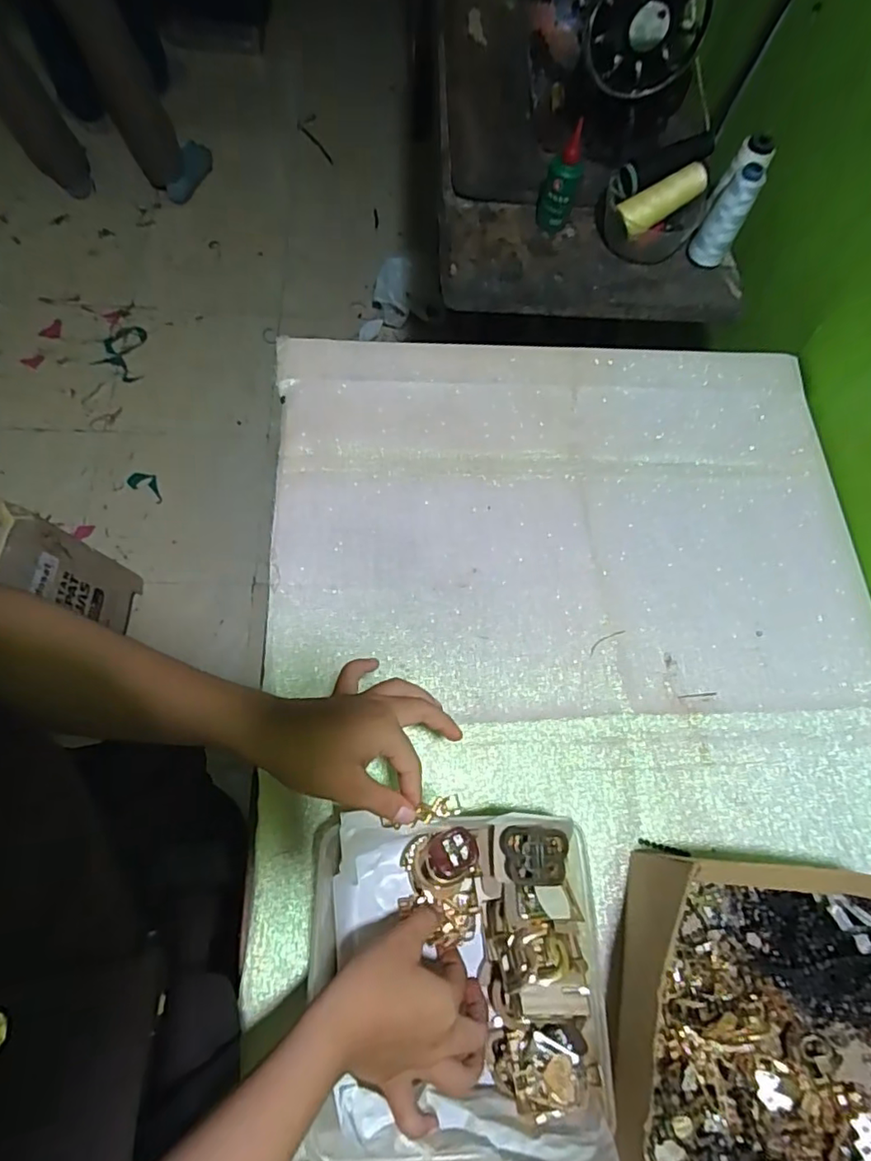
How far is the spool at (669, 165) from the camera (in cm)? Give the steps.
Endpoints: (611, 188), (714, 137)
Physical span ~ 13.7 cm
Span in pixels = sqrt((714 - 611)**2 + (188 - 137)**2) = 115 px
Focal length ~ 570 px
Distance from the camera = focal length * physical span / span in pixels = 570 * 13.7 / 115 = 67.9 cm
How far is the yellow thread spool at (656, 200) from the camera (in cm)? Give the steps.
Endpoints: (622, 224), (707, 176)
Physical span ~ 11.8 cm
Span in pixels = sqrt((707 - 622)**2 + (224 - 176)**2) = 98 px
Distance from the camera = focal length * physical span / span in pixels = 570 * 11.8 / 98 = 68.6 cm
